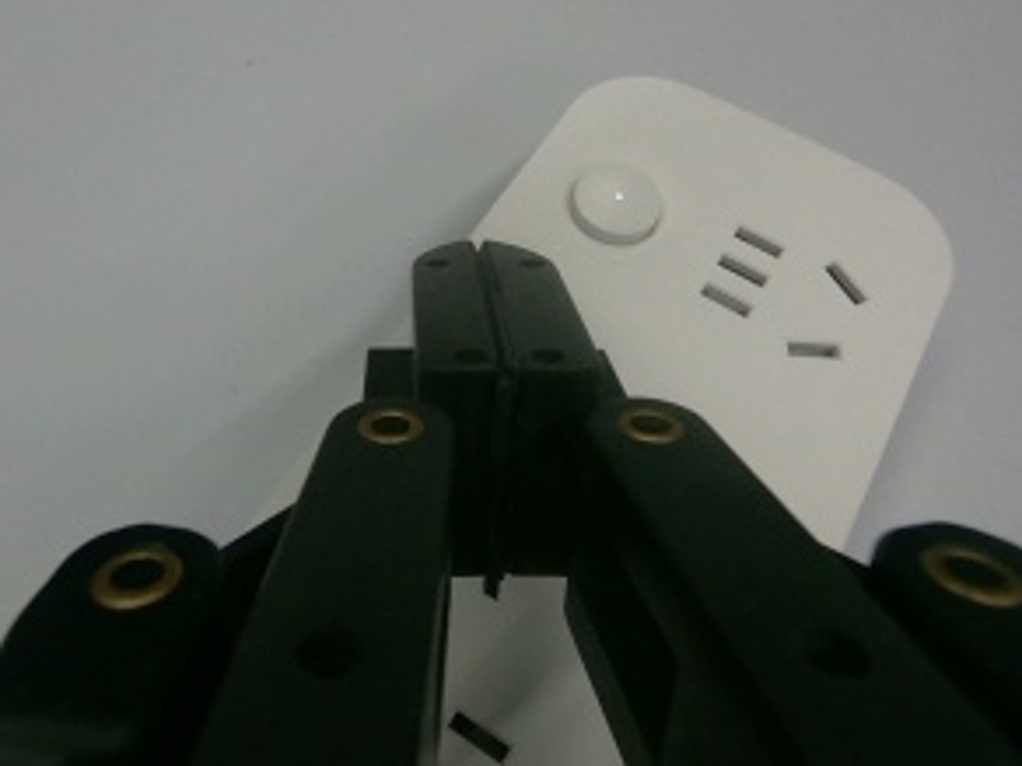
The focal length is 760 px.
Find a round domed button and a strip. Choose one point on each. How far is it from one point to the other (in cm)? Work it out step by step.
Round domed button: pixel (617, 201), depth ≈ 12.2 cm
Strip: pixel (768, 330), depth ≈ 11.4 cm
Difference across the image ≈ 3.0 cm
Depth difference = 12.2 − 11.4 = 0.8 cm
Straight-line distance = √(difference across the image² + depth difference²) = √(3.0² + 0.8²) = 3.1 cm
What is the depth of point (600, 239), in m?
0.121
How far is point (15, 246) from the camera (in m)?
0.156
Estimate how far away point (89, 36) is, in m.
0.183
